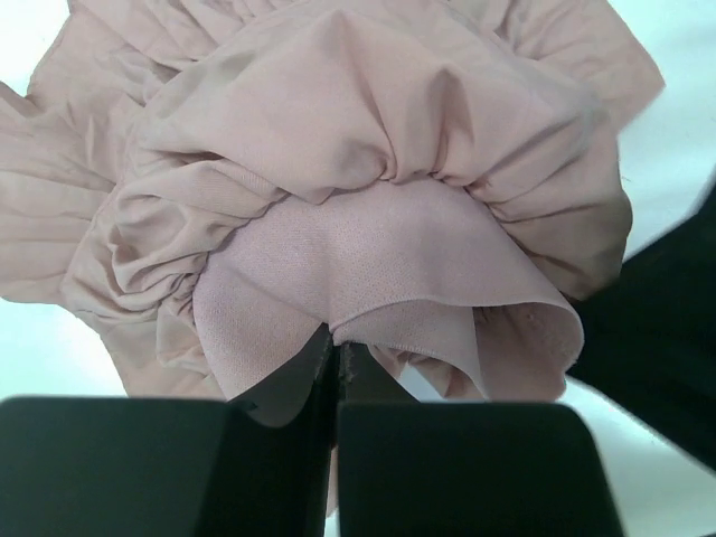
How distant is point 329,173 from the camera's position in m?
0.128

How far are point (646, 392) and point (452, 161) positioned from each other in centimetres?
9.5

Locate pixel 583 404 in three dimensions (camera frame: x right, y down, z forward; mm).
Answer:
(148, 87, 286)

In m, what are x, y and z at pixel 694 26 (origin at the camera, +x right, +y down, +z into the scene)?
(0.236, -0.173, 0.307)

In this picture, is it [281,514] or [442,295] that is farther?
[442,295]

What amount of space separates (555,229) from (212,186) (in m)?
0.114

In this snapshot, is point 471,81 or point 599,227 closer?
point 471,81

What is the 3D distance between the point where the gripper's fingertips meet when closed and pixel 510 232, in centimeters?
6.6

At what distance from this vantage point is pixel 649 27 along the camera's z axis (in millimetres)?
305

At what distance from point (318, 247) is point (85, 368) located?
221 millimetres

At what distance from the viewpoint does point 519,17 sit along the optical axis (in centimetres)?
29.7

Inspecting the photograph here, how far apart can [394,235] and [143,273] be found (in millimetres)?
92

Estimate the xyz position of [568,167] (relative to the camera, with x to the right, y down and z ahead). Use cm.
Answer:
(6.7, -3.4, 13.9)

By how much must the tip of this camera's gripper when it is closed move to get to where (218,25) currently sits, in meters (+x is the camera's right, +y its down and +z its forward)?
(-0.079, -0.168, 0.116)

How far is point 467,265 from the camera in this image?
5.22 inches

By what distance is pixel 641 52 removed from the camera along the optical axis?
303mm

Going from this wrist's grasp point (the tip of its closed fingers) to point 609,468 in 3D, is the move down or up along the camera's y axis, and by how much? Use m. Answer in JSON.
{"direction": "down", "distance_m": 0.111}

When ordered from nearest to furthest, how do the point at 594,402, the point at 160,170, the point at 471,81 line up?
the point at 471,81, the point at 160,170, the point at 594,402

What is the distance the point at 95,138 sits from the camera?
0.263 meters

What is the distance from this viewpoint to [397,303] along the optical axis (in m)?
0.126

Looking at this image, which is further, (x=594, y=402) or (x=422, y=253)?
(x=594, y=402)

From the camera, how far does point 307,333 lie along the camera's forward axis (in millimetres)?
136

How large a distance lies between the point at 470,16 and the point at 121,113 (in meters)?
0.231

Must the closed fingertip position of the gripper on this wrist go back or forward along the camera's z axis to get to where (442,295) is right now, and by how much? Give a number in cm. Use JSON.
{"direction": "back", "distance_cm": 2.4}

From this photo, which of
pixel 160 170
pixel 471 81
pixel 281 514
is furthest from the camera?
pixel 160 170

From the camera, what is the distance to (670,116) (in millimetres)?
302
